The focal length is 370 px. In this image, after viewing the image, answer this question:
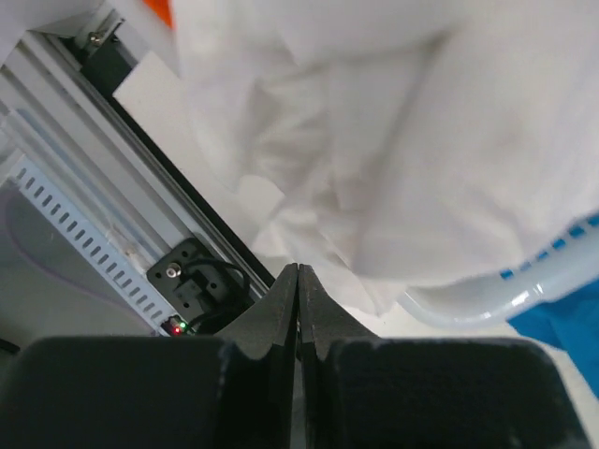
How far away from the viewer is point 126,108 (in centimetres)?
30.9

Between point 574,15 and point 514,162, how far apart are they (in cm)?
4.7

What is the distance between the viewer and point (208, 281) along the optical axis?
356mm

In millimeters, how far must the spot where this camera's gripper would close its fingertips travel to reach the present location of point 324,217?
39

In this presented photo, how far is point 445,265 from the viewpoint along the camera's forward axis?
155mm

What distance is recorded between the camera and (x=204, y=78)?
164mm

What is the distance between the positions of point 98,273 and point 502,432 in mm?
412

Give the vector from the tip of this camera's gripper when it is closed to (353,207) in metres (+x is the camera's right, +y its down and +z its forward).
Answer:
(0.025, -0.028, 0.017)

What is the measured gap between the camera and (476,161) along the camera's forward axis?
0.440ft

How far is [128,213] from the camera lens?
13.24 inches

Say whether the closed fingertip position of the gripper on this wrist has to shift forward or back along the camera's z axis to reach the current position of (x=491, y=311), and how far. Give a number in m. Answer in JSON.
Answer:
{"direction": "forward", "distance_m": 0.044}

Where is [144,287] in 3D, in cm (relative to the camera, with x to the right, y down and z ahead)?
(-15.5, 5.7, 36.1)

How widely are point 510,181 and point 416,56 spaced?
0.06 metres

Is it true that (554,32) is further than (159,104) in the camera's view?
No

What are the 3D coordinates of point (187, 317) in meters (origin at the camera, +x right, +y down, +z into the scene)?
(-0.113, 0.087, 0.364)

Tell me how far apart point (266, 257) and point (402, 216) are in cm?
20.3

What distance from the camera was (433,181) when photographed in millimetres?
140

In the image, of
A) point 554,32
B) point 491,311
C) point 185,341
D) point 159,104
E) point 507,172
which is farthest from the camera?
point 159,104

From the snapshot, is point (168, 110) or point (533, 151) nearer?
point (533, 151)

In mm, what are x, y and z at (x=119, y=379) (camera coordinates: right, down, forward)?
(-16, 13, 31)

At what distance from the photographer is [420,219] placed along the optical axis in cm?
14.8

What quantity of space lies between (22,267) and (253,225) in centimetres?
27.5

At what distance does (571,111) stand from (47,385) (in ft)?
0.53

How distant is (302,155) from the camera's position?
180 mm

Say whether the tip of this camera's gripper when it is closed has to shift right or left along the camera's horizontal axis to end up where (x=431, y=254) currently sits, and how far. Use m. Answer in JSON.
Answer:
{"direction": "right", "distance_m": 0.057}

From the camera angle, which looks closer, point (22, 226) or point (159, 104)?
point (159, 104)

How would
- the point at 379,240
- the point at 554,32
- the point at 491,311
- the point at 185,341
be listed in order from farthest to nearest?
the point at 491,311
the point at 379,240
the point at 554,32
the point at 185,341
